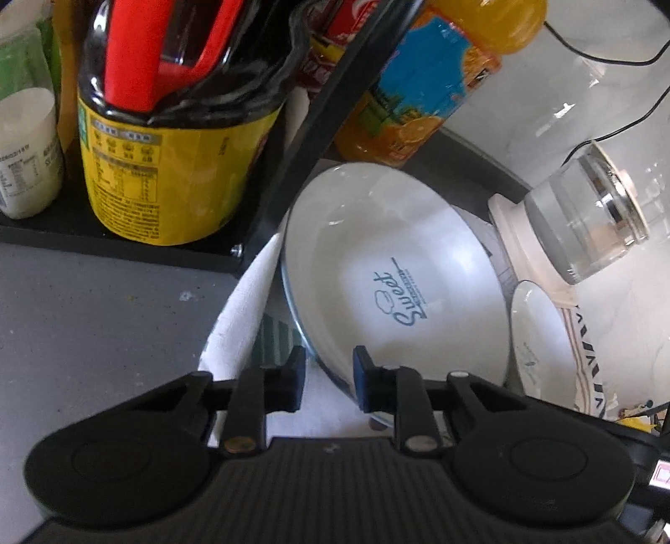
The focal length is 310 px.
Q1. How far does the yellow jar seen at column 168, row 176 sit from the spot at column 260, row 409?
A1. Approx. 91 mm

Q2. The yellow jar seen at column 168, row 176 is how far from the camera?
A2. Approx. 104 mm

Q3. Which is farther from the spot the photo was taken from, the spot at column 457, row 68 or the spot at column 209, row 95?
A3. The spot at column 457, row 68

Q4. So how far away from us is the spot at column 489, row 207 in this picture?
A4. Approx. 384 mm

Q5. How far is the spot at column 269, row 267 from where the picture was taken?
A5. Approx. 147 mm

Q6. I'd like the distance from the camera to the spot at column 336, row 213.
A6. Approx. 219 mm

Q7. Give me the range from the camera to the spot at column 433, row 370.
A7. Approx. 215 mm

